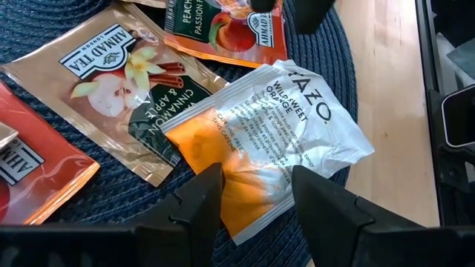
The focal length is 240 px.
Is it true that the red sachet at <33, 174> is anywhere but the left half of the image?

no

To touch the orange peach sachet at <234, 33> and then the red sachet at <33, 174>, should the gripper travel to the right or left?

left

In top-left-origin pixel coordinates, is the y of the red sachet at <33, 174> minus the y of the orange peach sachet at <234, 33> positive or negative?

positive

